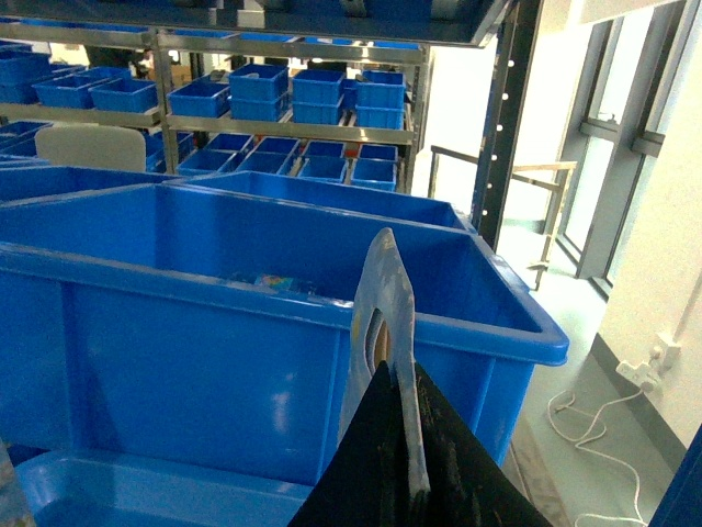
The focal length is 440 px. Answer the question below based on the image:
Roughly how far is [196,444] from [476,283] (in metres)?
0.313

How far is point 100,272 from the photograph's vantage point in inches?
10.94

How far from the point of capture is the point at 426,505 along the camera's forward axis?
0.068 m

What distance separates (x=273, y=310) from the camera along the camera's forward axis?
27.2 centimetres

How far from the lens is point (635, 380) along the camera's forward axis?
1.540 meters

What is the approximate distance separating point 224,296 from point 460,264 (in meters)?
0.398

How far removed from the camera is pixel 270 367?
0.292 m

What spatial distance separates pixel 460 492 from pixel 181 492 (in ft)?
1.033

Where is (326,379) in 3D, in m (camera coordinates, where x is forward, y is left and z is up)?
(0.289, 0.021, -0.069)

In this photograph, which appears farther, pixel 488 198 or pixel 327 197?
pixel 327 197

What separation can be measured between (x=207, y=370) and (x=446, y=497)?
0.263 meters

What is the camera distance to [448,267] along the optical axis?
2.020ft

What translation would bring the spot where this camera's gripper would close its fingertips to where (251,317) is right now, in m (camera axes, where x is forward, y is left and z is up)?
(0.180, 0.077, -0.005)

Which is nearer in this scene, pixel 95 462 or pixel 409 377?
pixel 409 377

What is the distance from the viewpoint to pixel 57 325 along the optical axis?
29.8cm

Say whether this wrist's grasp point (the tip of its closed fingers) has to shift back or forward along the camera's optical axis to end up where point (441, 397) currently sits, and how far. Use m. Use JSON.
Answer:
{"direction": "back", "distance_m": 0.020}

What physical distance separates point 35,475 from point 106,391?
3.02 inches

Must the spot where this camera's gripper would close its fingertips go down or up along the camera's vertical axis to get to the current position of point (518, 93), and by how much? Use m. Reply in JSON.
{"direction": "up", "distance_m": 0.300}

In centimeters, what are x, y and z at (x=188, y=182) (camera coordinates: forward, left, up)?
(69.8, 27.2, 14.6)

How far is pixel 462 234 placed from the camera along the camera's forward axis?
61.1cm

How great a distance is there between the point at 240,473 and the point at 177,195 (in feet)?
1.390

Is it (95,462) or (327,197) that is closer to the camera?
(95,462)

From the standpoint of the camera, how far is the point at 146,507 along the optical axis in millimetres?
315

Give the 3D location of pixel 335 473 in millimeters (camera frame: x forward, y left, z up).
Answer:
(65, 3, -30)

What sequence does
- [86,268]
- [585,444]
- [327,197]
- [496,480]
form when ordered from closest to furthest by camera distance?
[496,480], [86,268], [327,197], [585,444]

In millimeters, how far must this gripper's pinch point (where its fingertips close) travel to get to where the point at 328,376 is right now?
194

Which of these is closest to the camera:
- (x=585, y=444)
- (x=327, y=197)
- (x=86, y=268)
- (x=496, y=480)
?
(x=496, y=480)
